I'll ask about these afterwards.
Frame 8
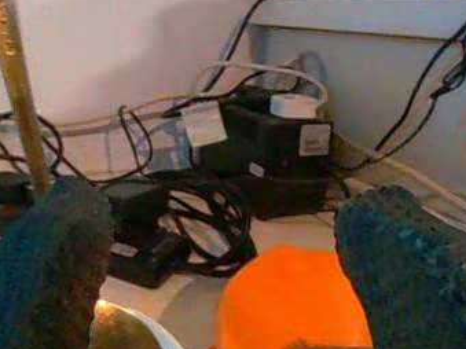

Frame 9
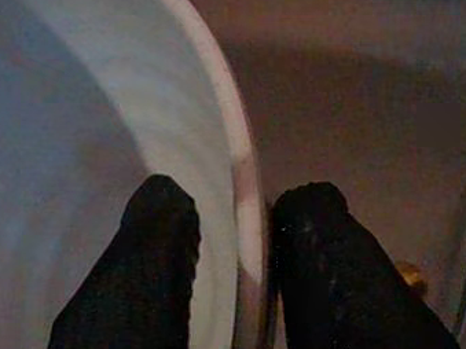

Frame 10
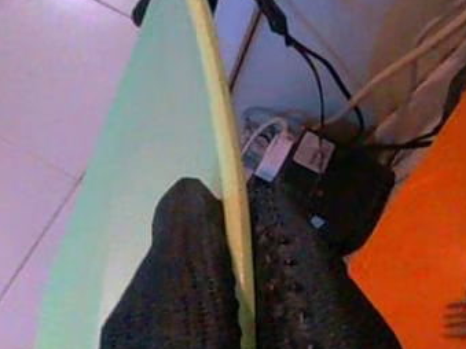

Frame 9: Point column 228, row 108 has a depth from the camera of 8.8 cm.
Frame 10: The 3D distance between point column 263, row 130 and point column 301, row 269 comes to 59.0 cm.
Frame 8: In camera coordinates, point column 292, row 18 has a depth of 69.3 cm.
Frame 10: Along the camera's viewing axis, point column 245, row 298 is 7.1 cm out.
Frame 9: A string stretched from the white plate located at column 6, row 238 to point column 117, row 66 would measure 7.3 cm.
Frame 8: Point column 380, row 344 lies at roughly 9.0 cm from the camera.
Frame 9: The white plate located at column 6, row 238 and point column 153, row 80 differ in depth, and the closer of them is point column 153, row 80.
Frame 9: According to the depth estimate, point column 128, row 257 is 7.6 cm from the camera.
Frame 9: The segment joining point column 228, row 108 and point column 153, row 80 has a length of 5.3 cm.
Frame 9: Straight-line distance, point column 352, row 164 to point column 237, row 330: 19.9 cm.
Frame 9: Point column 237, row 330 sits 7.8 cm from the camera.
